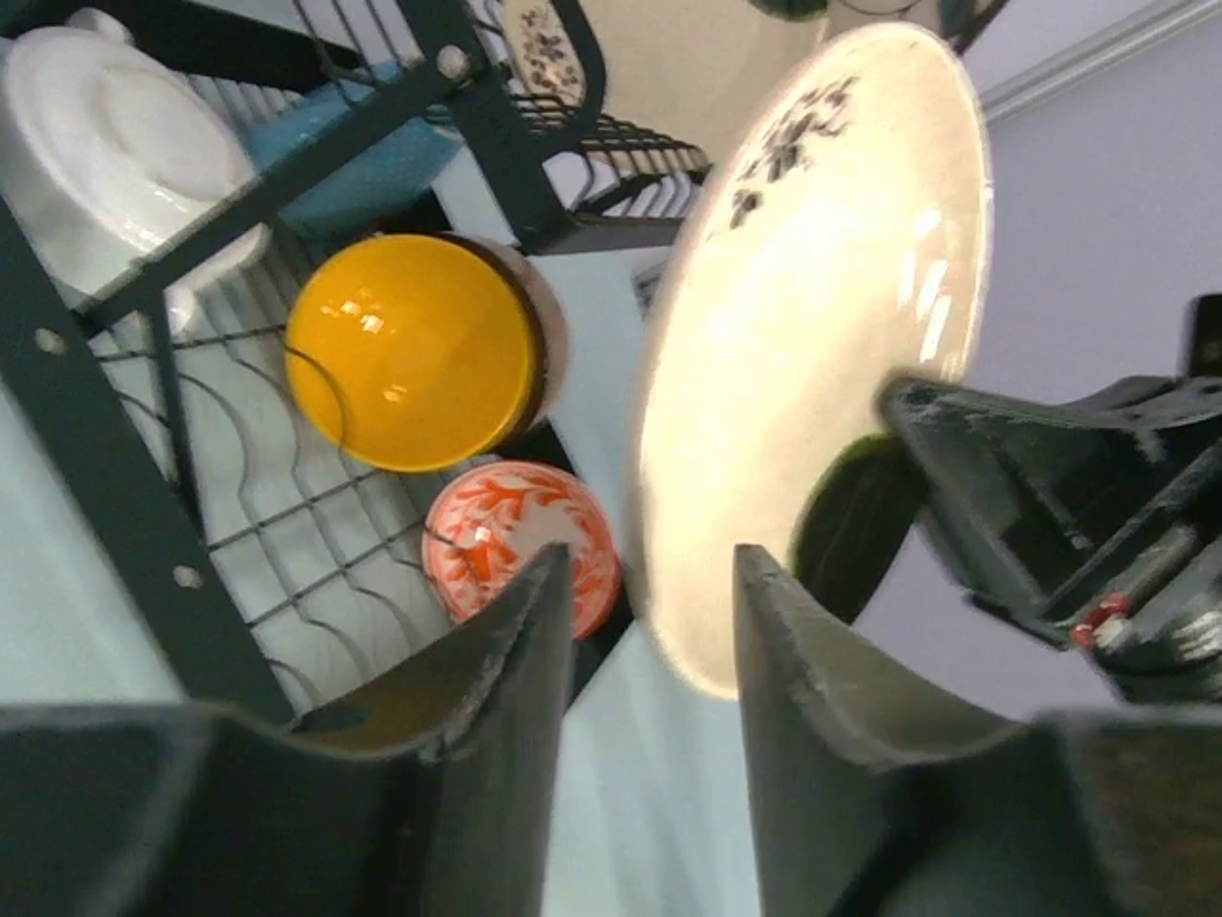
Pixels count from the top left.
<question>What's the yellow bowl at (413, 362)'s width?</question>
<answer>~5.2 inches.</answer>
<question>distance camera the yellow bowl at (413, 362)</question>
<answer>~17.9 inches.</answer>
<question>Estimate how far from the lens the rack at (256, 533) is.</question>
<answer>~14.7 inches.</answer>
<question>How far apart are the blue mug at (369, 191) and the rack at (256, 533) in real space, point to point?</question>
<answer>~7.8 inches.</answer>
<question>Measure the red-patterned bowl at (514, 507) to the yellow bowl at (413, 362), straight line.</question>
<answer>~4.2 inches.</answer>
